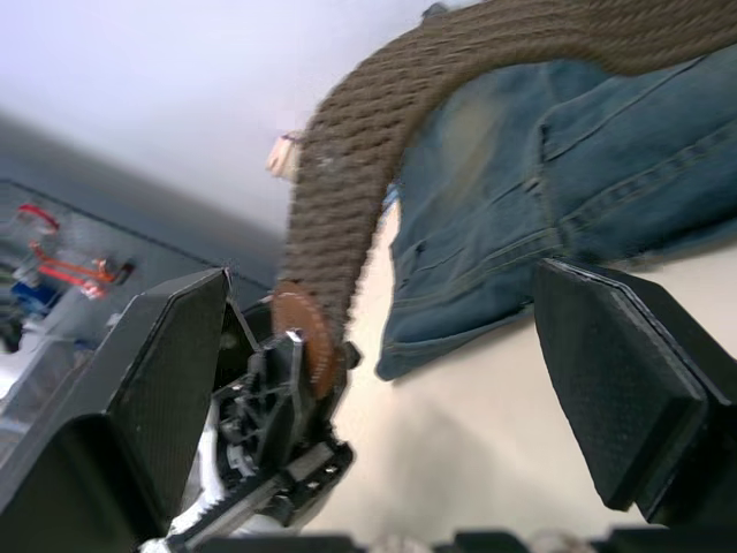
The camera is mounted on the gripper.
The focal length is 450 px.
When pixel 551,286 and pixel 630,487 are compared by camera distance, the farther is pixel 551,286.
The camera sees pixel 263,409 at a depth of 16.4 cm.
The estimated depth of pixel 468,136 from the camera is 48.2 cm.
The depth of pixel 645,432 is 6.4 cm.
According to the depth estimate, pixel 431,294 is 38.9 cm from the camera.
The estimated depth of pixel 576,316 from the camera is 8.4 cm.
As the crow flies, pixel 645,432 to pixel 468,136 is 45.7 cm.
